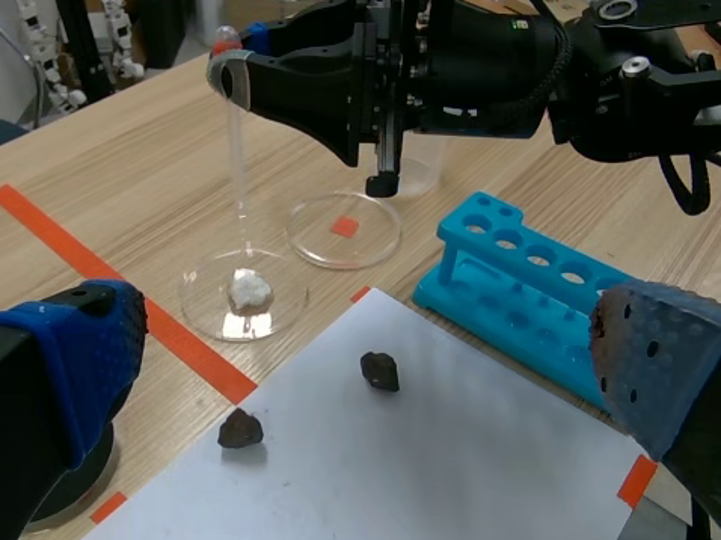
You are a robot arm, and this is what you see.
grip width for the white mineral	0.031 metres.
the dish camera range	0.425 metres.
